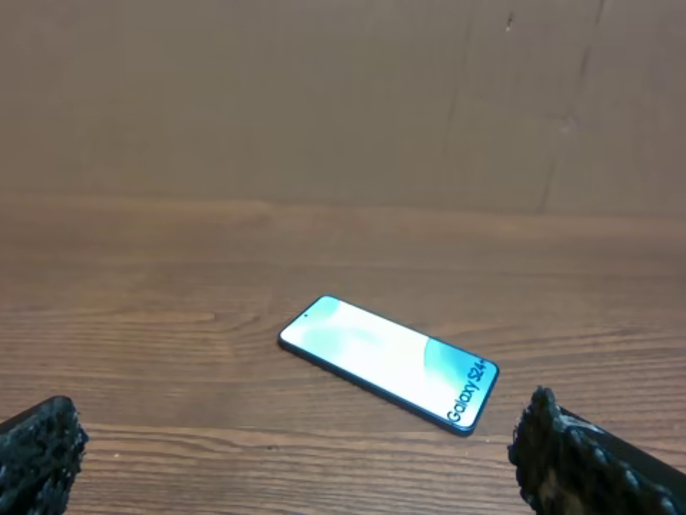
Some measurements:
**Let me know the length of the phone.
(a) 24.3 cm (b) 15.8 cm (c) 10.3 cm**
(b)

